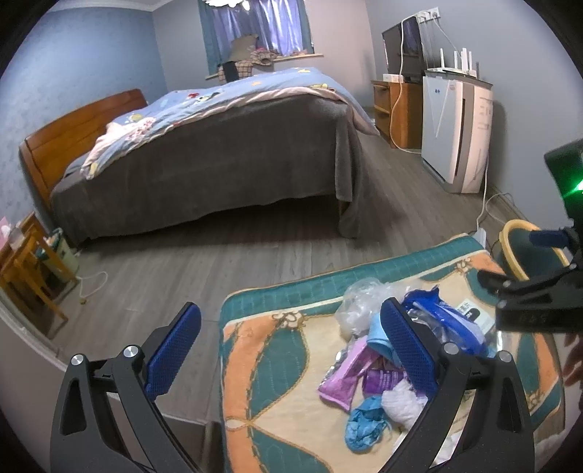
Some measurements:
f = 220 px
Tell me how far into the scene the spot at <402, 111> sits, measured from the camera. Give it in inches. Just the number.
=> 47.5
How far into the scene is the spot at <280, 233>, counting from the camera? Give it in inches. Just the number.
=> 33.7
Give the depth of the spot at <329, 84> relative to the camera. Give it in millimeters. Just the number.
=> 589
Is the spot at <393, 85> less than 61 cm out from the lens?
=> No
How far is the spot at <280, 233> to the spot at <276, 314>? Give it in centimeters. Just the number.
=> 54.8
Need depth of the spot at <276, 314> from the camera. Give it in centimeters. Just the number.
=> 32.6
